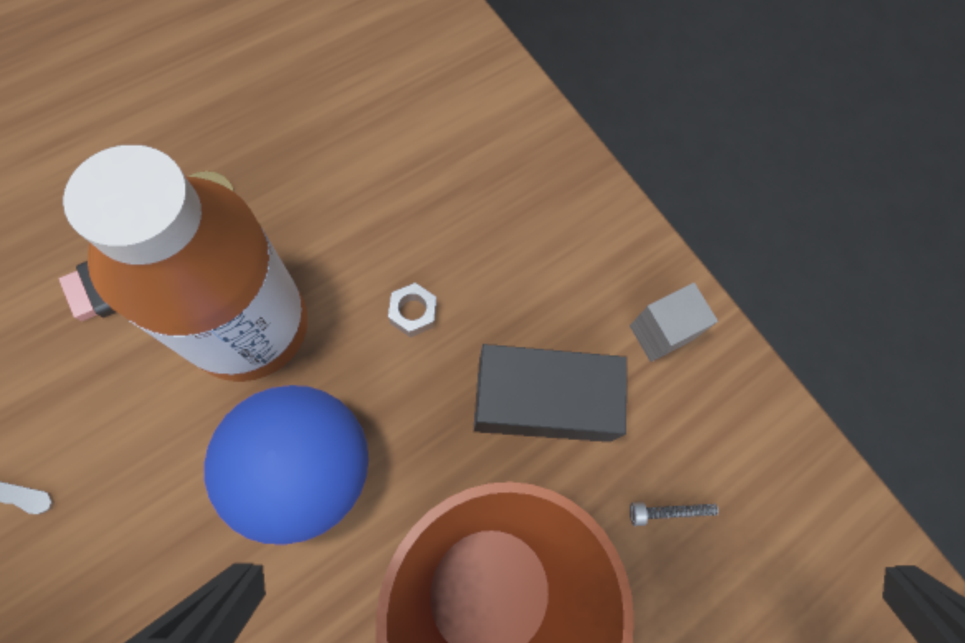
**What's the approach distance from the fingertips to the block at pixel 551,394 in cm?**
15.0cm

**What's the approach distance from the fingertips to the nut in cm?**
18.3cm

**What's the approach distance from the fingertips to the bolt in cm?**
15.3cm

